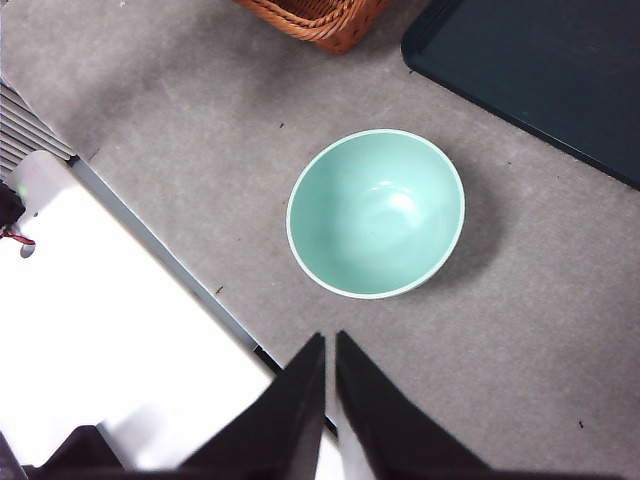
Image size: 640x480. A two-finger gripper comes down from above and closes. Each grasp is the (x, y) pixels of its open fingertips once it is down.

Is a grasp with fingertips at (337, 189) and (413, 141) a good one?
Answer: No

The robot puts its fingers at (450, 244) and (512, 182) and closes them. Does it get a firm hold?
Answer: No

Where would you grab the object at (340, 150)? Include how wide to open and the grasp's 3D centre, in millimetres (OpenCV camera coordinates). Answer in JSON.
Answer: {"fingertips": [[371, 207], [378, 126]], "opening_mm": 69, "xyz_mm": [36, -56, 348]}

